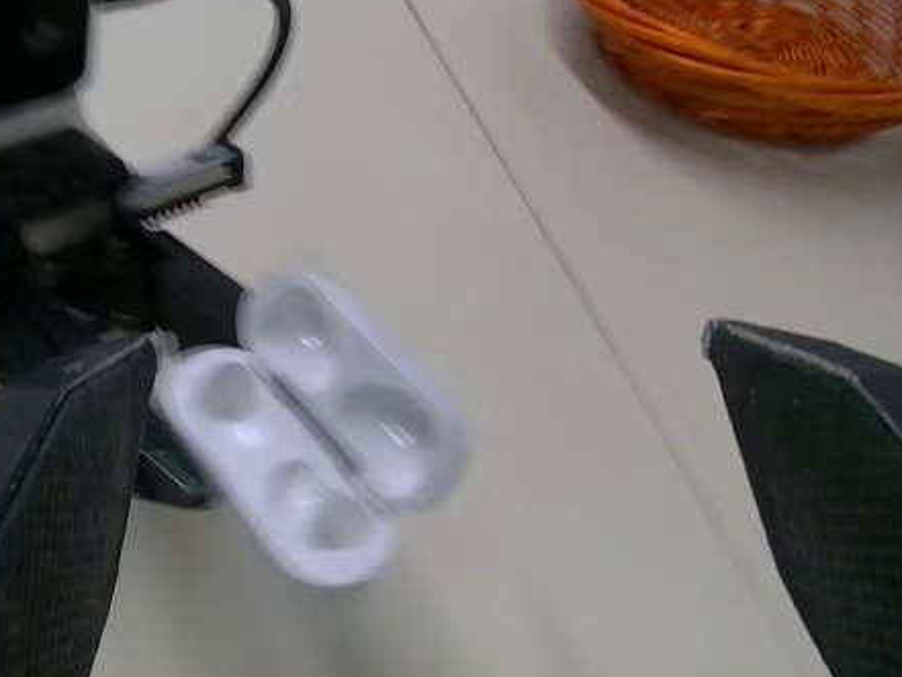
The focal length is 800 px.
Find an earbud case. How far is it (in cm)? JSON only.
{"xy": [316, 426], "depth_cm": 15.5}
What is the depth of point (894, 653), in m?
0.068
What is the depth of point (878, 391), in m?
0.073
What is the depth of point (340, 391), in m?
0.158
